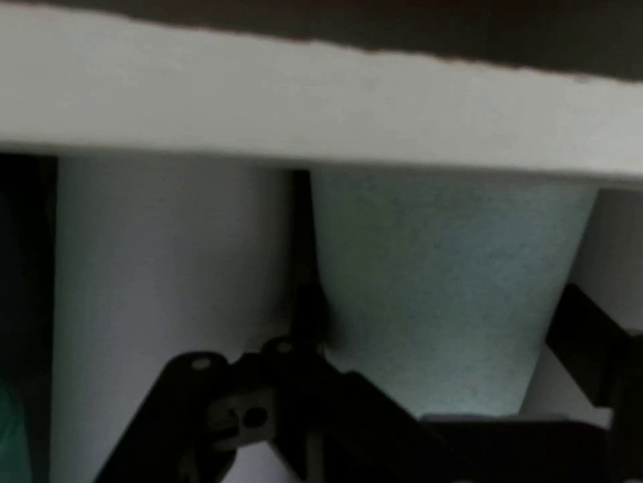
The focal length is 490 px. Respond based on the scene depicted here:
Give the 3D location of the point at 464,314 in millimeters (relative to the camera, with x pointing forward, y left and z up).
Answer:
(122, -36, -18)

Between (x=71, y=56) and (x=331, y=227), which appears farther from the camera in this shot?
(x=331, y=227)

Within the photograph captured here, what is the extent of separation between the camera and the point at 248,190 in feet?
0.456

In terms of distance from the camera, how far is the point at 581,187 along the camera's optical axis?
0.360ft

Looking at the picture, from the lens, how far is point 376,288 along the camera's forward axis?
125 mm

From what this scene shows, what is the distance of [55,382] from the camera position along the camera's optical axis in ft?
0.522

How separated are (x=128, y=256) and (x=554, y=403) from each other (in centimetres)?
14.7

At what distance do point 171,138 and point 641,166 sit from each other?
85 millimetres

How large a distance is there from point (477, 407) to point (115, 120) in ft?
0.381

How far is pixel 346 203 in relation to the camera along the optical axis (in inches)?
4.82

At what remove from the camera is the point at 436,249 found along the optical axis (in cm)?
11.5

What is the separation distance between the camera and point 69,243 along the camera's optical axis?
0.146m

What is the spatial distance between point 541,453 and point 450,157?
0.054 meters

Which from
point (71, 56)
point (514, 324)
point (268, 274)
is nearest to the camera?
point (71, 56)

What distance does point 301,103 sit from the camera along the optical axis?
0.244ft

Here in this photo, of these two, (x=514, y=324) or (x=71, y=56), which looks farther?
(x=514, y=324)

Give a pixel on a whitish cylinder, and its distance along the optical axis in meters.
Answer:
(171,281), 0.139 meters

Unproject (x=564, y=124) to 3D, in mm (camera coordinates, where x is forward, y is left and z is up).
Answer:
(85, -43, 21)
